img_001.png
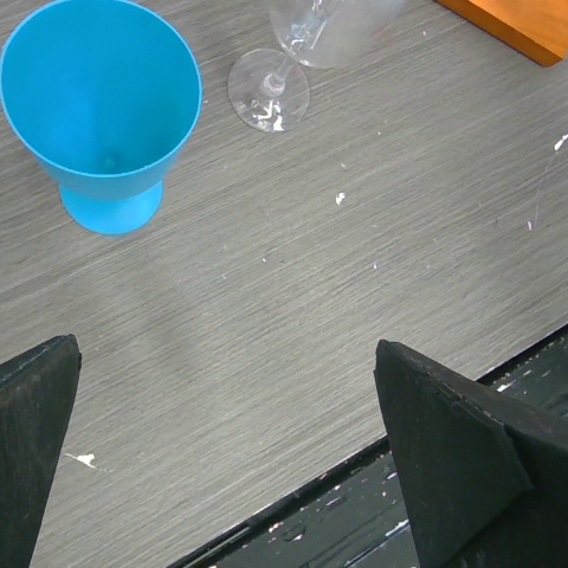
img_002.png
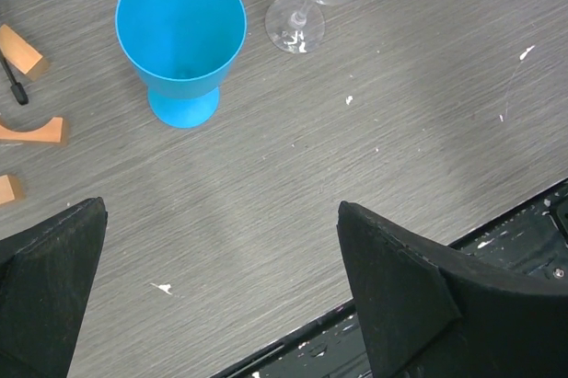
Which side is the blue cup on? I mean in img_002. Left
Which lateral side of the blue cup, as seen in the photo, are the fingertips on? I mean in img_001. Right
